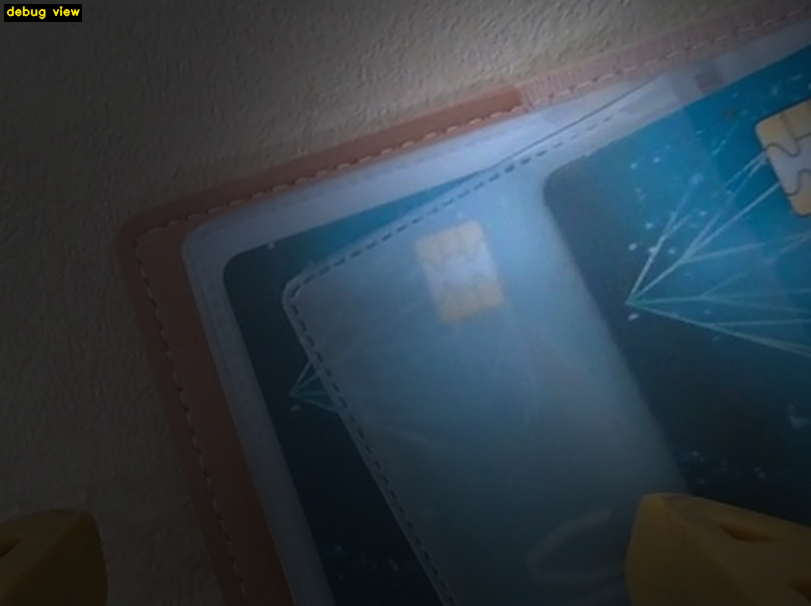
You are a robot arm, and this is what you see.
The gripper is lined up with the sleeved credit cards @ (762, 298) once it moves 0.05 meters to the right and 0.03 meters up.
